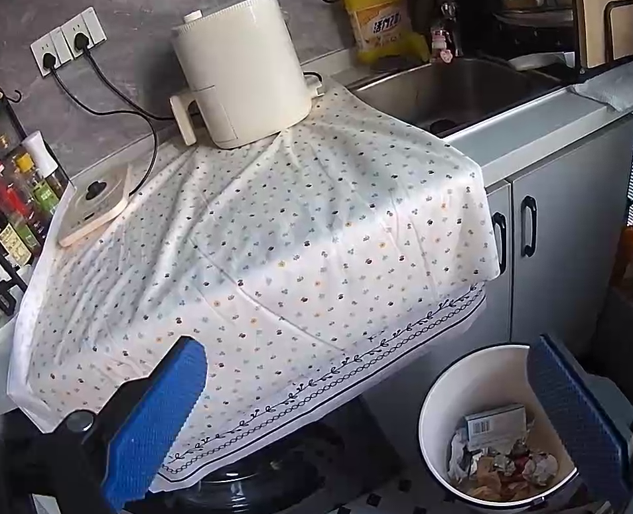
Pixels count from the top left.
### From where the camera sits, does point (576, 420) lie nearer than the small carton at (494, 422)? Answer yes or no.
yes

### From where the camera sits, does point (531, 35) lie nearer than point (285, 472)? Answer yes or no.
yes

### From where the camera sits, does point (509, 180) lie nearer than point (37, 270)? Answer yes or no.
yes

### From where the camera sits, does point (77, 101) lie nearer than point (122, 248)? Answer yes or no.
no

